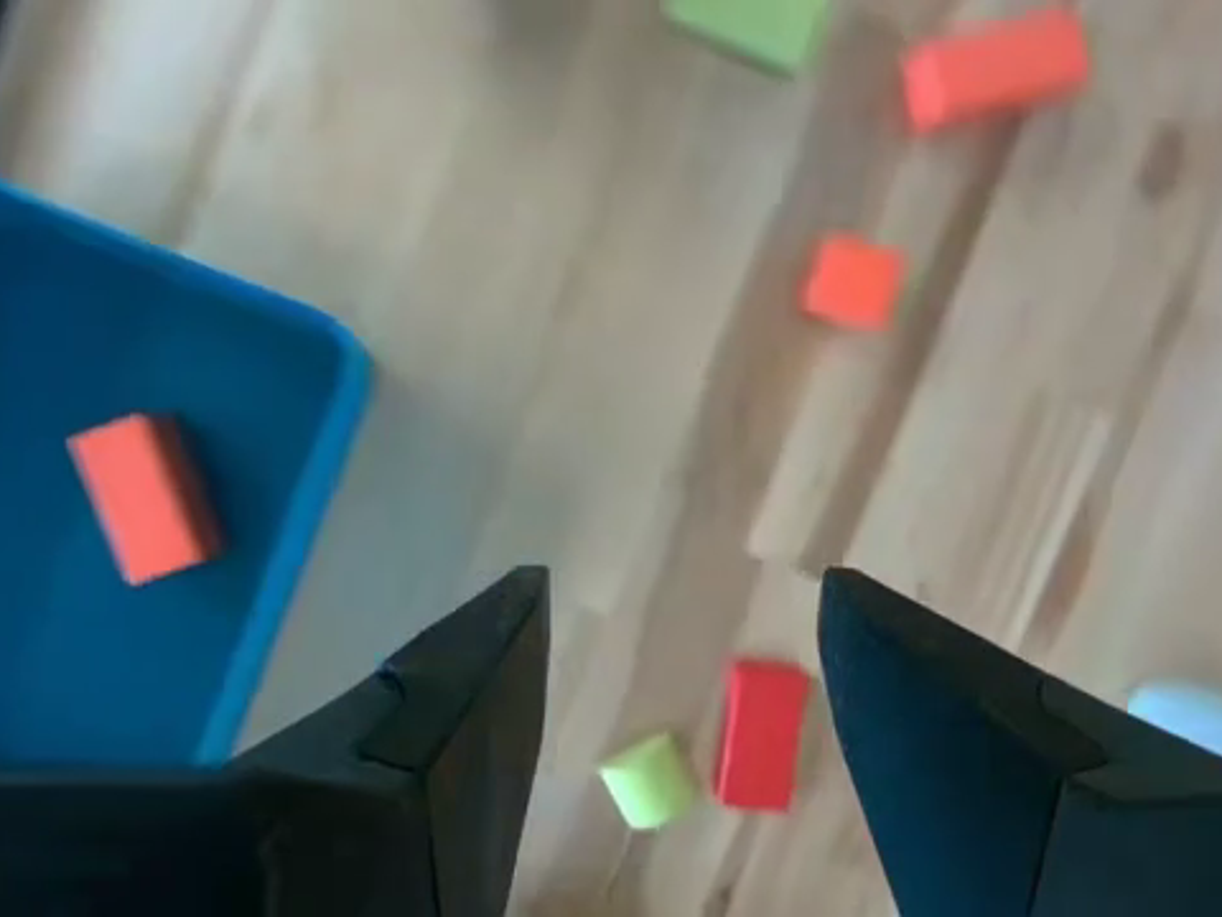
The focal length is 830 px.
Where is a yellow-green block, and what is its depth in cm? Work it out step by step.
Location: (645, 778)
Opposite edges: (632, 744), (670, 821)
Size in the image = √((670 − 632)² + (821 − 744)²) = 86 px
True size ≈ 3.6 cm
Distance from the camera = focal length × true size / size in the image = 830 × 3.6 / 86 = 34.7 cm
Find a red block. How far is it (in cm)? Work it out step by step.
Location: (143, 497)
Opposite edges: (117, 419), (179, 569)
Size in the image = √((179 − 117)² + (569 − 419)²) = 162 px
True size ≈ 6.2 cm
Distance from the camera = focal length × true size / size in the image = 830 × 6.2 / 162 = 31.8 cm
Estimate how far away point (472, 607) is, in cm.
9.2
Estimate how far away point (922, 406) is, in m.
0.36
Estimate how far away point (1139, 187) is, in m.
0.36
